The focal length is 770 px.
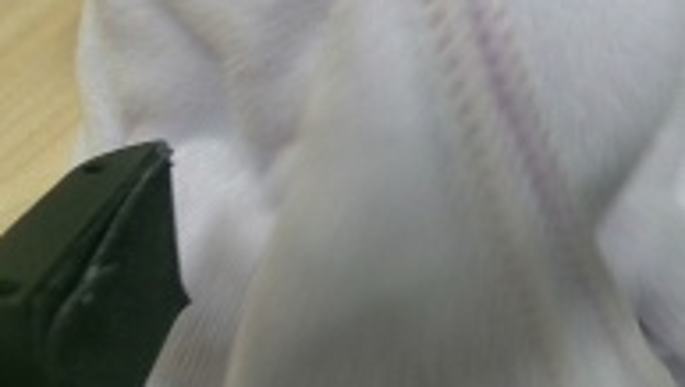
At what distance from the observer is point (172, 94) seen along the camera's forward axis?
0.594 ft

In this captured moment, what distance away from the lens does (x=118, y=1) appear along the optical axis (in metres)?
0.185

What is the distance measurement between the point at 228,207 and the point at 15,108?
5.8 centimetres

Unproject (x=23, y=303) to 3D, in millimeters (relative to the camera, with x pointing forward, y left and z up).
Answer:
(68, 27, -9)

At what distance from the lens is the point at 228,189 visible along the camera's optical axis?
175 millimetres

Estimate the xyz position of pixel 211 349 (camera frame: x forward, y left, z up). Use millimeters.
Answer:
(170, 28, -33)

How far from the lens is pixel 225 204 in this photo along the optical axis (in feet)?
0.571

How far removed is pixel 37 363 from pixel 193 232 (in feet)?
0.347

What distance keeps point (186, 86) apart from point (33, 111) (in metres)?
0.038

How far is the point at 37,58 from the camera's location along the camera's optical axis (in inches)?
7.44

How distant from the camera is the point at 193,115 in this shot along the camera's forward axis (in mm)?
180

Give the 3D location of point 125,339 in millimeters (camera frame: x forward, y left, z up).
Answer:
(85, 23, -16)

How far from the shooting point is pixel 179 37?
0.596ft

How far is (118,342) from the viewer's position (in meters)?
0.084

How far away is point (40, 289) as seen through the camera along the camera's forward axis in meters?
0.071

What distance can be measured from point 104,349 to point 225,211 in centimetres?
9.4
